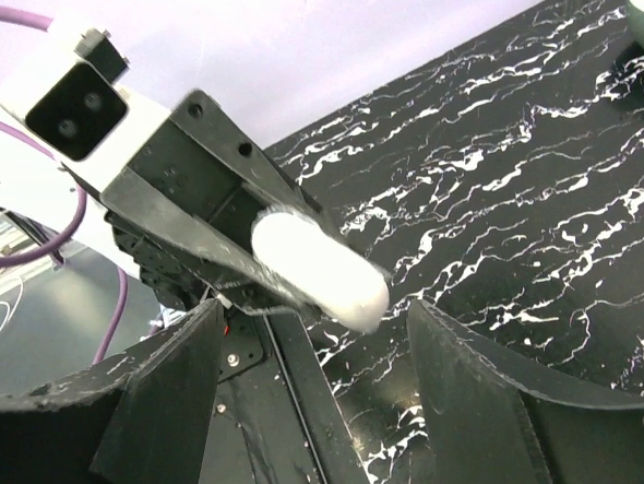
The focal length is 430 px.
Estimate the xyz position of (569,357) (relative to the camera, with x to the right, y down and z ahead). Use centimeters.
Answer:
(23.0, 10.8, 39.4)

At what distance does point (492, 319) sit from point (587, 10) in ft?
1.82

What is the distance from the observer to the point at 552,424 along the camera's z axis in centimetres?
5.6

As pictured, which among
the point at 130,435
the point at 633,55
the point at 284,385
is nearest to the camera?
the point at 130,435

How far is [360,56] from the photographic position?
71.1 centimetres

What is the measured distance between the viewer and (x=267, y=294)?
0.740ft

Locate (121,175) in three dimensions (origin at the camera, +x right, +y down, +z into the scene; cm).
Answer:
(-9.8, -3.2, 20.7)

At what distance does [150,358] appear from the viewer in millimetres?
91

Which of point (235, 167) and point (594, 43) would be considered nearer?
point (235, 167)

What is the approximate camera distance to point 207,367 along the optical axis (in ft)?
0.41

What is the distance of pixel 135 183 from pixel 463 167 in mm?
458

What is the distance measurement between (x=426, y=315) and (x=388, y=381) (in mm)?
333

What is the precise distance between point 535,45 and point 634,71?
147 millimetres

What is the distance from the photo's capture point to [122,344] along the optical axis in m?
0.56

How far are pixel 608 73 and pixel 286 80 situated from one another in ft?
1.51

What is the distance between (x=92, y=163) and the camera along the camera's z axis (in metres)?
0.22

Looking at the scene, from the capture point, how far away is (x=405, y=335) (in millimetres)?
455

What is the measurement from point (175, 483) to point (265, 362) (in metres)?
0.40

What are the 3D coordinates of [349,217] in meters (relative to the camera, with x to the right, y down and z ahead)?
(0.037, -0.032, 0.575)

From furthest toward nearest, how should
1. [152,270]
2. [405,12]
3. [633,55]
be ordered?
[405,12] → [633,55] → [152,270]

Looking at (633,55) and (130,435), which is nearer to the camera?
(130,435)

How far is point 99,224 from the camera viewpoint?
0.39 meters

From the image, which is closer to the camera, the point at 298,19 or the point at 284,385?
the point at 284,385
